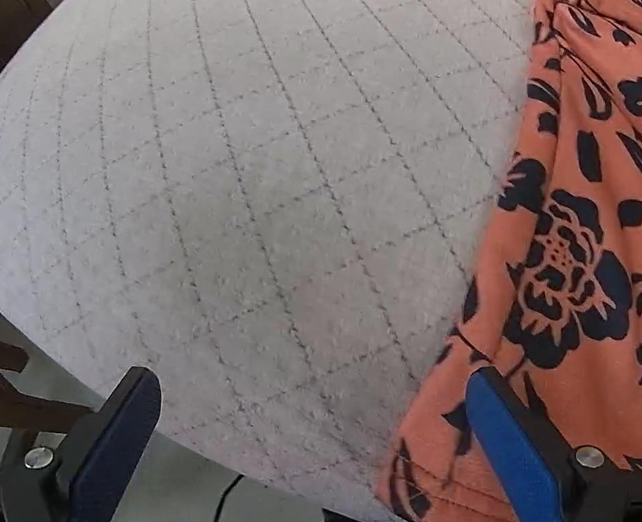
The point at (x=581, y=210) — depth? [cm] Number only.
15.1
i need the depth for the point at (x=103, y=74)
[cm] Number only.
24.1
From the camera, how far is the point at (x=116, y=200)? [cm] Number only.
19.8
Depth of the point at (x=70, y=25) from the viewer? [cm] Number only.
28.8
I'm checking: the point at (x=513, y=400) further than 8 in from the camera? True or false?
false
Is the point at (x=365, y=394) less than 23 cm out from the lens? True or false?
true
